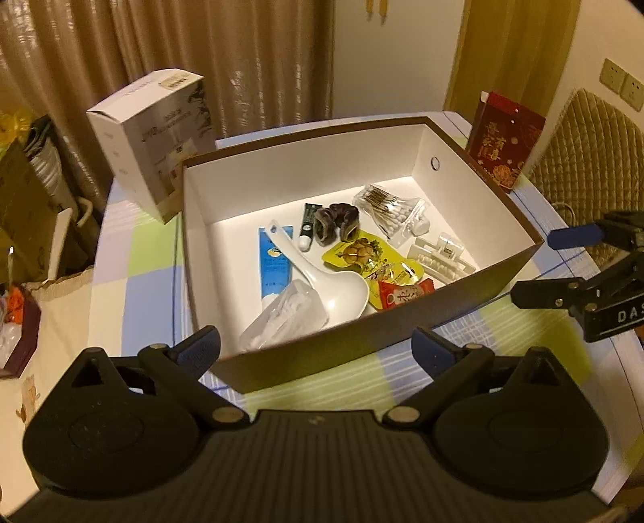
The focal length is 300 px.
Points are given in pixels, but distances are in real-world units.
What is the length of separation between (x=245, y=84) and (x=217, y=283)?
1234 mm

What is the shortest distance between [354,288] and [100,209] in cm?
161.9

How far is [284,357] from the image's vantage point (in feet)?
0.706

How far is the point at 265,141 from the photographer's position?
13.26 inches

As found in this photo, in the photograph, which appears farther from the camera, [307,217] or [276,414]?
[307,217]

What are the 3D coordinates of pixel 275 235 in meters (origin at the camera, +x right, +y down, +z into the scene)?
(-0.052, -0.026, 0.384)

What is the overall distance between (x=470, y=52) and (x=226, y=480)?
2.592 ft

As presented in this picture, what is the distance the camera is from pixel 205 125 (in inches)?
15.13

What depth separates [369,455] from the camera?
0.158 feet

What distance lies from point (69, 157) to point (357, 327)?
1.594 metres

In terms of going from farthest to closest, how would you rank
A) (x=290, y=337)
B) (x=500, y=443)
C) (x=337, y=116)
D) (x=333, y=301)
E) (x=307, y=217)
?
(x=337, y=116), (x=307, y=217), (x=333, y=301), (x=290, y=337), (x=500, y=443)

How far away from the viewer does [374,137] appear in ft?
1.259

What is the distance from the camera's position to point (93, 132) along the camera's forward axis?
103.9 centimetres

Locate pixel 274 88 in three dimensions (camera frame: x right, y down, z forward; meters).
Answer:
(-0.201, -0.809, 1.282)

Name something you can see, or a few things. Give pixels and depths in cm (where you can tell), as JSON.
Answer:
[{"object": "worktop", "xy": [133, 258], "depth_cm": 37.5}, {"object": "box", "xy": [362, 351]}, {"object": "blue tube", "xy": [273, 264], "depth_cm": 35.1}]

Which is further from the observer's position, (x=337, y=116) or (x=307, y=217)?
(x=337, y=116)

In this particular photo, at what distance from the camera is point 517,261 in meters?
0.254

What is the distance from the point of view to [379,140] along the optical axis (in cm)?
39.0
